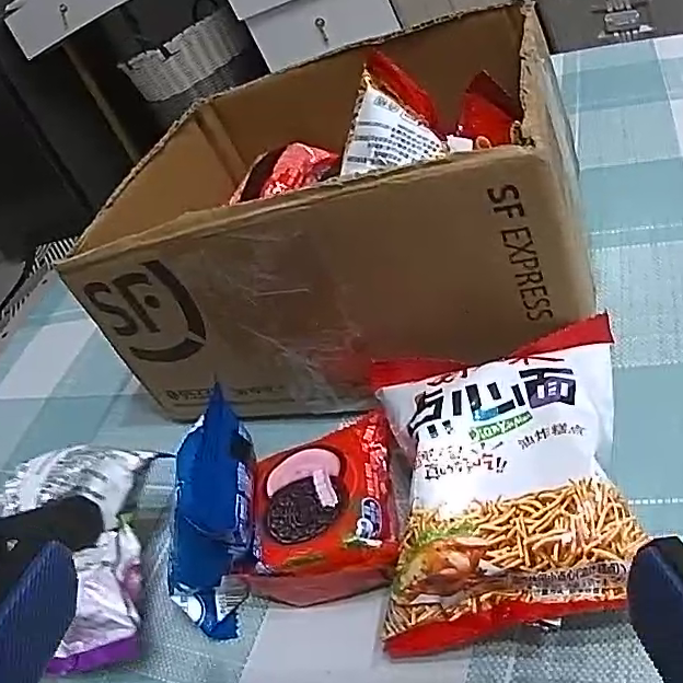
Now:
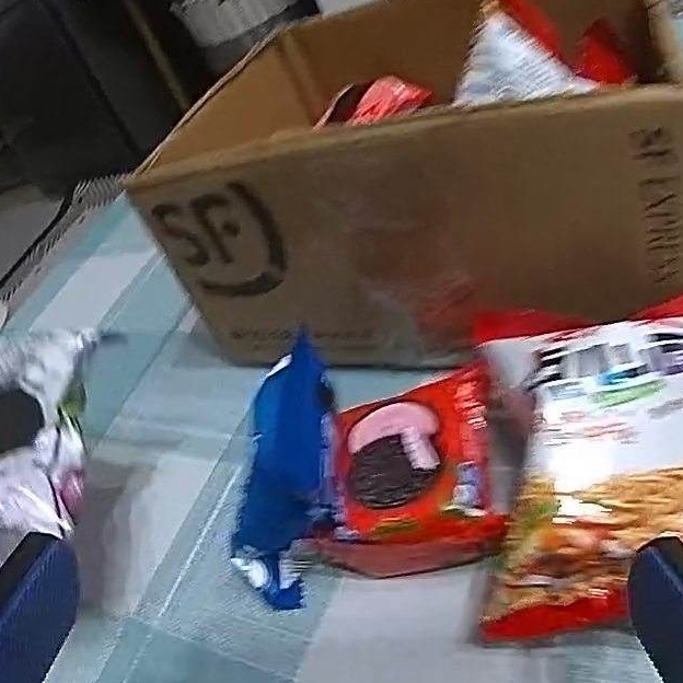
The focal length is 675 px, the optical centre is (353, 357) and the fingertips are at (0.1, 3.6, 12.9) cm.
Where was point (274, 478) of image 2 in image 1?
[193, 523]
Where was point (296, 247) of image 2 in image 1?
[209, 315]
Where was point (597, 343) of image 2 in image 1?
[471, 383]
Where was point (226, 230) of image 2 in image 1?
[148, 303]
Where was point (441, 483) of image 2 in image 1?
[344, 518]
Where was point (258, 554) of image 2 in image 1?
[193, 591]
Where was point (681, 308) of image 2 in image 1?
[554, 343]
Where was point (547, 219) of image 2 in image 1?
[423, 274]
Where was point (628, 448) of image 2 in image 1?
[499, 476]
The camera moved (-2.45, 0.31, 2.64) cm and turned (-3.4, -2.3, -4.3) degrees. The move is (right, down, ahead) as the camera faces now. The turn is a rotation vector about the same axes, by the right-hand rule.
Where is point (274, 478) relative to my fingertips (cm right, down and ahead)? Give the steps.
In image 1: (193, 523)
Lens distortion: too large to triangulate
Estimated depth: about 19.7 cm
Right of the camera = (x - centre x) * depth / focal length = (274 - 353) * 19.7 / 675 = -2.3 cm
Down from the camera = (y - centre y) * depth / focal length = (478 - 357) * 19.7 / 675 = 3.5 cm
From the fingertips = (right, down, depth) - fingertips = (-2.3, 3.5, 19.7) - (0.1, 3.6, 12.9) = (-2.4, -0.1, 6.8) cm
Between the fingers? no
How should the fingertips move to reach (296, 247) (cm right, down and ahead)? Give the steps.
In image 1: (209, 315)
Lens distortion: small
Corrected for the turn = (209, 315) rotated by (3.4, 2.3, 4.3) degrees = (241, 265)
Shift in x = 241 - 296 = -55 px
Pixels from centre = 241 - 353 = -112 px
Depth = (focal length * move right - pixels from centre * move ahead) / shift = (675 * (-2.45) - (-112) * 2.64) / (-55) = (-1653.75 - (-295.68)) / (-55) = -1358.07 / (-55) = 24.7 cm
Right of the camera = (x - centre x) * depth / focal length = (296 - 353) * 24.7 / 675 = -2.1 cm
Down from the camera = (y - centre y) * depth / focal length = (247 - 357) * 24.7 / 675 = -4.0 cm
From the fingertips = (right, down, depth) - fingertips = (-2.1, -4.0, 24.7) - (0.1, 3.6, 12.9) = (-2.2, -7.6, 11.8) cm
Between the fingers? no
